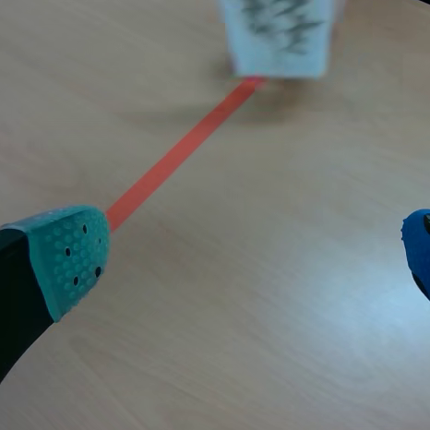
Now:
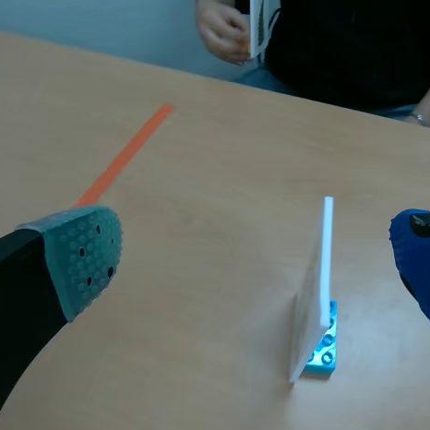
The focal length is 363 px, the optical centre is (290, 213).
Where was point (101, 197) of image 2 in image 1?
[271, 78]
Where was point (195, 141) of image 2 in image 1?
[361, 43]
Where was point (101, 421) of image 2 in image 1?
[273, 275]
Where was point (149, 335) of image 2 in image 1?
[316, 213]
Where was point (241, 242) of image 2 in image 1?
[406, 149]
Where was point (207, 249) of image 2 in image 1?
[373, 148]
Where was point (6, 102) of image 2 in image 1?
out of view
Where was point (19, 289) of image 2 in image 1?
on the gripper
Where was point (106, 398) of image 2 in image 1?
[278, 257]
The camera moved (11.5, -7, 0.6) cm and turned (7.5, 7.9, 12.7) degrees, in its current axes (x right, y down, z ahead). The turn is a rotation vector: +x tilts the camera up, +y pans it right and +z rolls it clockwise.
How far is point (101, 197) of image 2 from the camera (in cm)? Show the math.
Same point in image 1: (271, 78)
Lens distortion: small
Without the rotation = (271, 78) rotated by (-7.5, -7.9, -12.7) degrees = (198, 140)
Disparity in x = 198 − 101 = 97 px
Pixels from centre = 198 − 290 = -92 px
Depth = (focal length × move right − pixels from centre × move ahead) / disparity = (363 × 11.5 − (-92) × 0.6) / 97 = (4174.5 − (-55.2)) / 97 = 4229.7 / 97 = 43.6 cm
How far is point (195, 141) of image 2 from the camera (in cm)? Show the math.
Same point in image 1: (361, 43)
Lens distortion: small
Without the rotation = (361, 43) rotated by (-7.5, -7.9, -12.7) degrees = (277, 94)
Disparity in x = 277 − 195 = 82 px
Pixels from centre = 277 − 290 = -13 px
Depth = (focal length × move right − pixels from centre × move ahead) / disparity = (363 × 11.5 − (-13) × 0.6) / 82 = (4174.5 − (-7.8)) / 82 = 4182.3 / 82 = 51.0 cm
